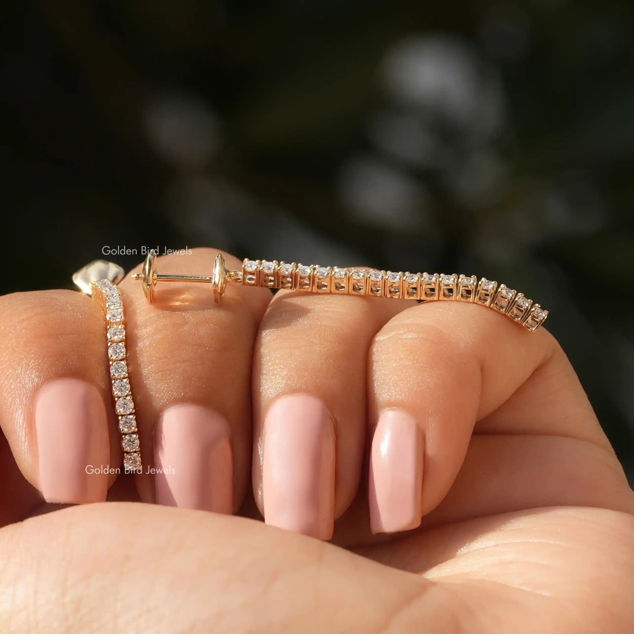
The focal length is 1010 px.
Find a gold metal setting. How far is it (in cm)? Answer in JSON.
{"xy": [358, 286], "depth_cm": 13.4}
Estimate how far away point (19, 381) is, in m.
0.116
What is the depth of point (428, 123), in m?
0.177
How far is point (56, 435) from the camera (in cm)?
11.4
